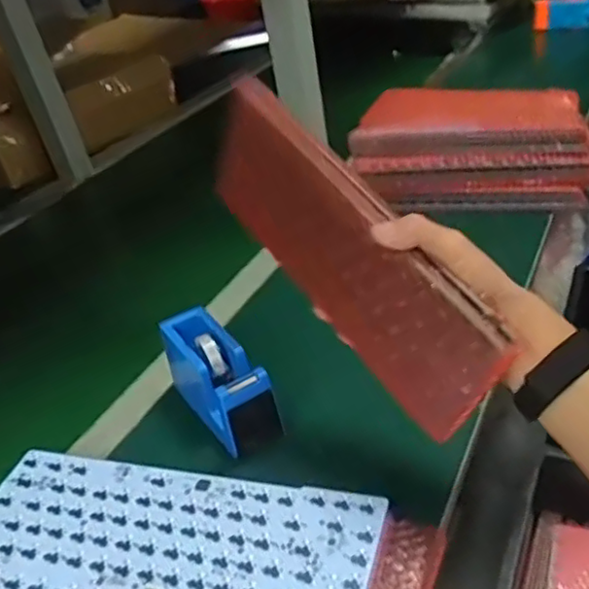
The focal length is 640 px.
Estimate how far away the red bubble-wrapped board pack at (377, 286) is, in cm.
45.7
